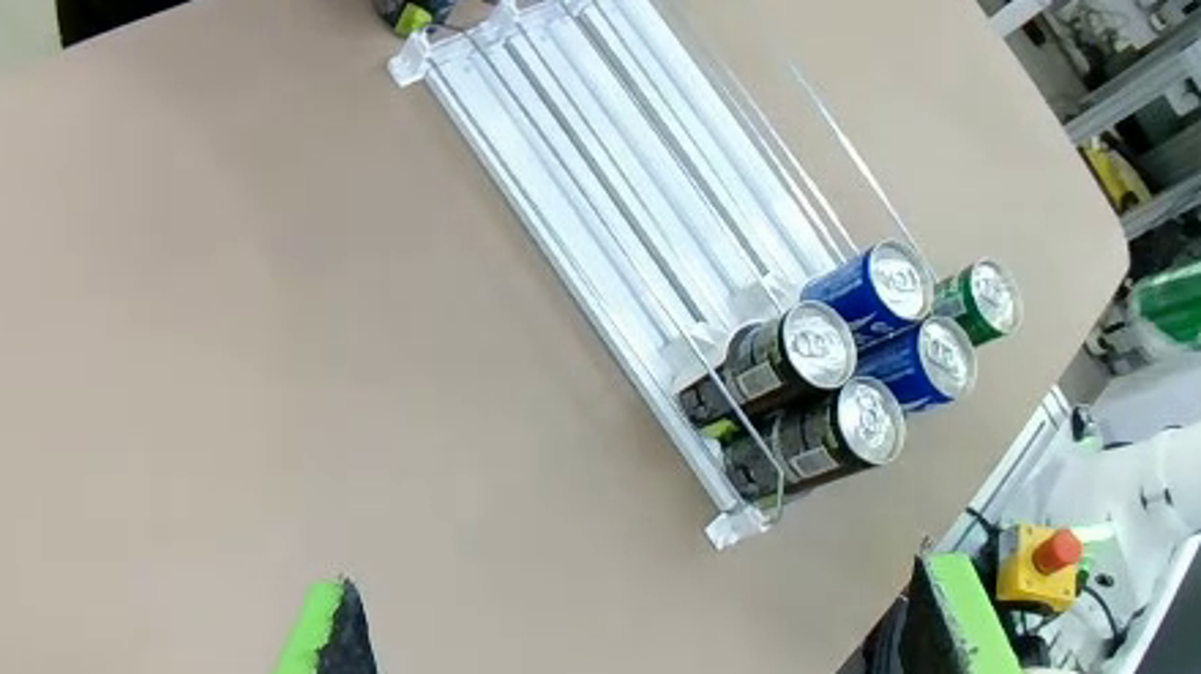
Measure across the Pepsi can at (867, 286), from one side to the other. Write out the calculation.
Real size ≈ 5.0 cm
Edges: (853, 260), (894, 334)
Size in the image = √((894 - 853)² + (334 - 260)²) = 85 px
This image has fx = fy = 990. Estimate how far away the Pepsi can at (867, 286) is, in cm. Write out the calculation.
Distance from the camera = focal length · real size / size in the image = 990 · 5.0 / 85 = 58.2 cm
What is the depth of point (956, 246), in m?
0.835
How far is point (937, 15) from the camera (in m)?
0.962
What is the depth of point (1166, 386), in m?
2.074
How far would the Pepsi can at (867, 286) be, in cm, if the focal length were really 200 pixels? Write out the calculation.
Distance from the camera = focal length · real size / size in the image = 200 · 5.0 / 85 = 11.8 cm
